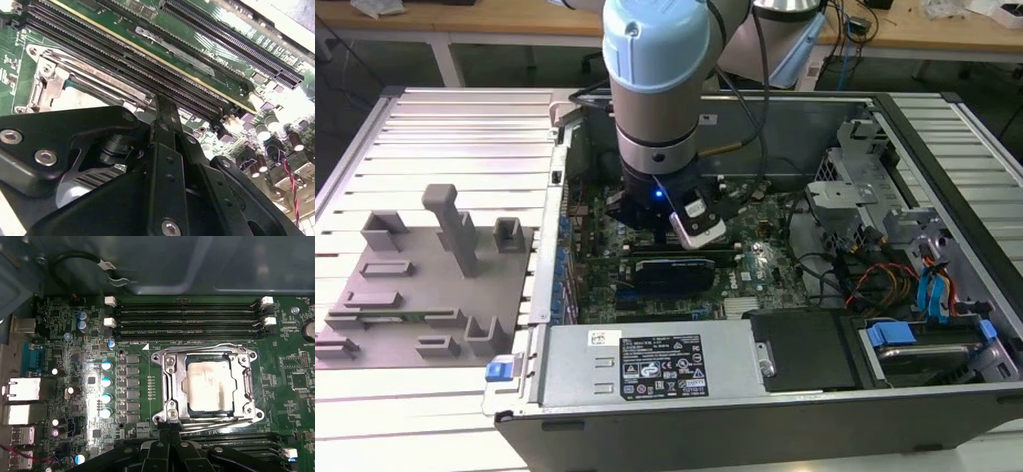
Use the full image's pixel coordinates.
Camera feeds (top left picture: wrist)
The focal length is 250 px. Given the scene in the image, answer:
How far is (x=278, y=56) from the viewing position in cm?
14.5

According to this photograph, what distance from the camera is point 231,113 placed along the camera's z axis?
0.155m

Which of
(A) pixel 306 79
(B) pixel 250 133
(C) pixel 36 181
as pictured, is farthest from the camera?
(B) pixel 250 133

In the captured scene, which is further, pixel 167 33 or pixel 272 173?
pixel 272 173

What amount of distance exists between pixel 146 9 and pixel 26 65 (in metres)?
0.091

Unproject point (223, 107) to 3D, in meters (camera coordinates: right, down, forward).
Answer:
(0.043, -0.007, 0.162)

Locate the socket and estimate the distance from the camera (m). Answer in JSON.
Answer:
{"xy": [66, 86], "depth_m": 0.162}

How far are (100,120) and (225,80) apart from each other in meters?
0.080

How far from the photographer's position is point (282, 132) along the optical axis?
17.7 centimetres

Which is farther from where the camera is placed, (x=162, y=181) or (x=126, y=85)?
(x=126, y=85)

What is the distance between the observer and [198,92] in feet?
0.521

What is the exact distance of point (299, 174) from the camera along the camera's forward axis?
17.8 cm

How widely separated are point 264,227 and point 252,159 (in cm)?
8.9

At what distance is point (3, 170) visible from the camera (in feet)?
0.211

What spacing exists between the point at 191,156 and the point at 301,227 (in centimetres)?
12.0

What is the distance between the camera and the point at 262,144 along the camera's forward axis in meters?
0.185

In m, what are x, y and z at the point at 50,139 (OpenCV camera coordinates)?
(-0.034, 0.007, 0.076)

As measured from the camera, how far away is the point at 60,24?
141 mm
